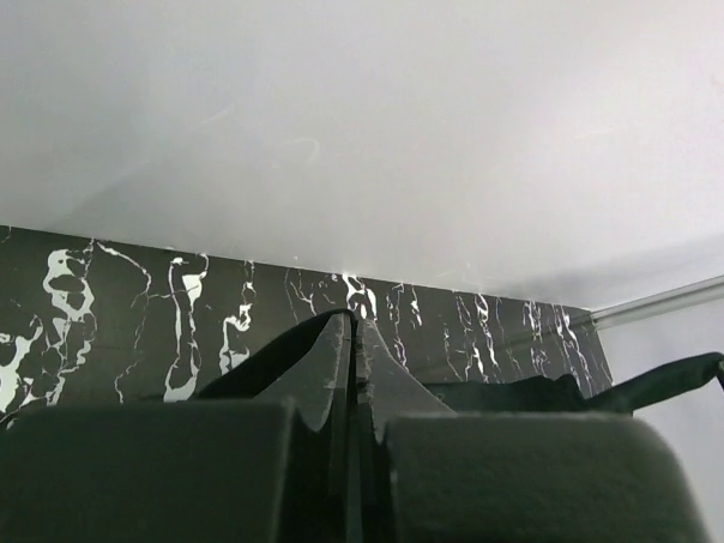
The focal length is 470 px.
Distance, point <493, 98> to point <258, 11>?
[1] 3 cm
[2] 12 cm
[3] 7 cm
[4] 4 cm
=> 2
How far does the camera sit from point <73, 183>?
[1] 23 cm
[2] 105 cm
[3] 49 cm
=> 1
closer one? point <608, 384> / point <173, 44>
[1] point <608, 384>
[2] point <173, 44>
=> 2
